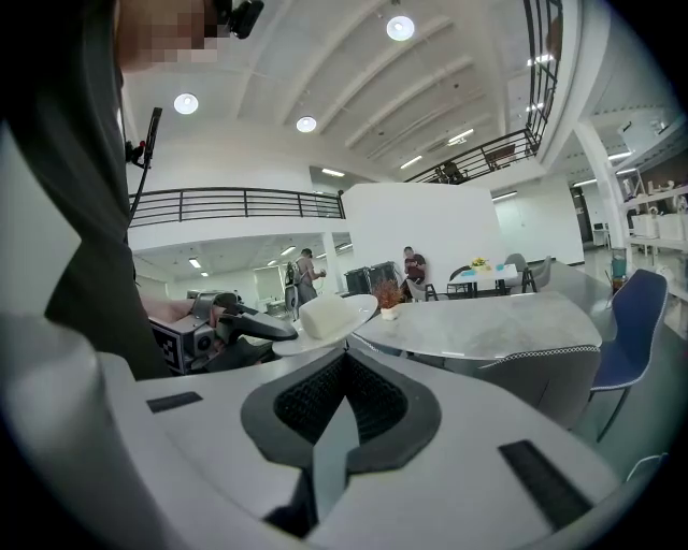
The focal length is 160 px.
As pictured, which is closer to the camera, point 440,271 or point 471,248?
point 471,248

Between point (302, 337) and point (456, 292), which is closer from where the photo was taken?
point (302, 337)

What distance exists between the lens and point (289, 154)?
4534 millimetres

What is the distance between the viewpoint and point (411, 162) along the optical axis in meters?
6.93

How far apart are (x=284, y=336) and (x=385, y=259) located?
171.17 inches

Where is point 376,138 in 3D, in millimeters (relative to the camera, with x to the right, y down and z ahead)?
(1305, -5517, 5730)

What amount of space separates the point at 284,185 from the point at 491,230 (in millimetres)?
5285

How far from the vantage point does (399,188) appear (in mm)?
3796

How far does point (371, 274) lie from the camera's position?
404.7cm

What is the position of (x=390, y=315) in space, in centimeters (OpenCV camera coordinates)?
(28.6, 30.1, 99.3)

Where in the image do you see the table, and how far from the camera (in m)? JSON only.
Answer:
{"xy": [485, 321], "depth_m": 0.598}

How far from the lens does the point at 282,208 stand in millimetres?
4164

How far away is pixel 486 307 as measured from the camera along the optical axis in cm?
73.3

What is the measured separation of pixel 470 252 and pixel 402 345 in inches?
125.62

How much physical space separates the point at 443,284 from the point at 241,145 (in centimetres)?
655.0

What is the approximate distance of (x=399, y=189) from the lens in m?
3.80

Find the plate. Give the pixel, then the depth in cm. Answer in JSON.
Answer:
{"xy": [342, 321], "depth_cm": 18.9}

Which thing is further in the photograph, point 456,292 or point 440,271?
point 440,271

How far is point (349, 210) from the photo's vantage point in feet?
17.04
